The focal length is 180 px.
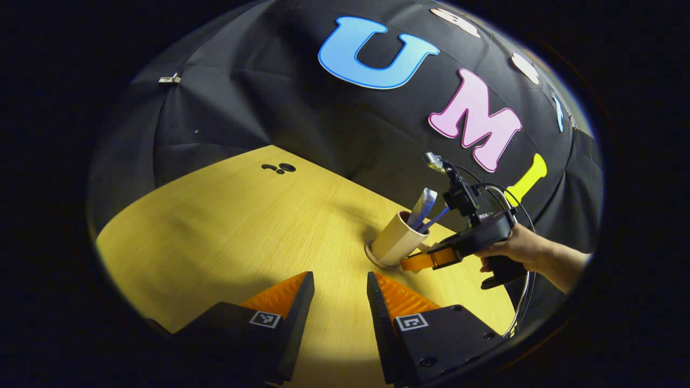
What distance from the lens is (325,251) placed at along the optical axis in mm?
282

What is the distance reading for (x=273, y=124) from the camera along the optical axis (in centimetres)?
51.1

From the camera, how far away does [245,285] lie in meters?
0.160

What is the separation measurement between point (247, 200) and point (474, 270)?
76.5cm

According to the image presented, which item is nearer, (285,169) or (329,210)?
(329,210)

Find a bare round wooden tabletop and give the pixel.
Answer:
(226, 227)

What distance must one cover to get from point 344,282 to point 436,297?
0.728ft

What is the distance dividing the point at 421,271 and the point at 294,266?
0.958ft

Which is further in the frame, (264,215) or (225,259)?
(264,215)

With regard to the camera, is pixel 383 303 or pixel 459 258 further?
pixel 459 258

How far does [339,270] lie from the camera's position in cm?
25.9

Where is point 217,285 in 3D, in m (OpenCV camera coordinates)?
(-0.151, 0.116, 0.137)

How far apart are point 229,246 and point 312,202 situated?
22.8 cm

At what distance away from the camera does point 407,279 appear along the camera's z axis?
11.94 inches

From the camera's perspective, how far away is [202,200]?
8.94 inches

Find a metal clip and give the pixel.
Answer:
(170,80)

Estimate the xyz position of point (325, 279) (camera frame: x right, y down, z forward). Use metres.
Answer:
(-0.029, 0.137, 0.231)

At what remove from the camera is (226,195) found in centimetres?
26.9

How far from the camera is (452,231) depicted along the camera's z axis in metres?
0.671
